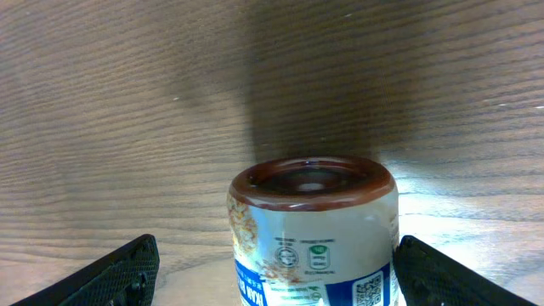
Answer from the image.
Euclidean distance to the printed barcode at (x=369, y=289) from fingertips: 3.3 cm
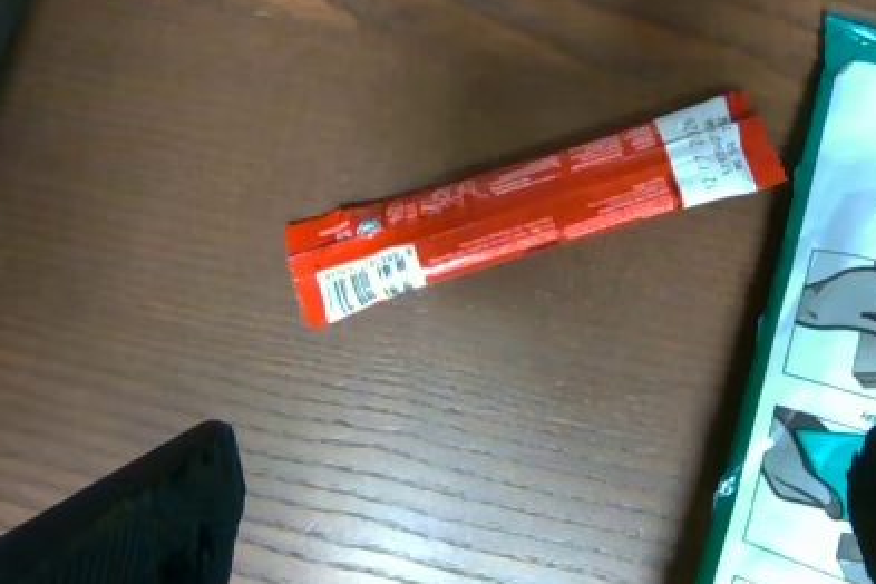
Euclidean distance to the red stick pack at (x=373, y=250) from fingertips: 14.5 cm
